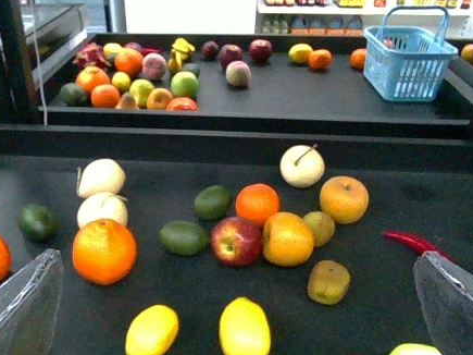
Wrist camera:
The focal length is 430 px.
Which would a vertical shutter slit moving right-to-left across the frame expose first, the red apple or the red chili seen at [413, 242]?
a: the red apple b: the red chili
b
Would a robot be mistaken if it reported that the red chili seen at [413, 242] appears left of the red apple in the camera image?
a: yes b: no
a
With pixel columns counted from the left edge, is the blue basket seen at [409, 60]'s column minus the centre column positive or negative?
a: negative b: positive
b
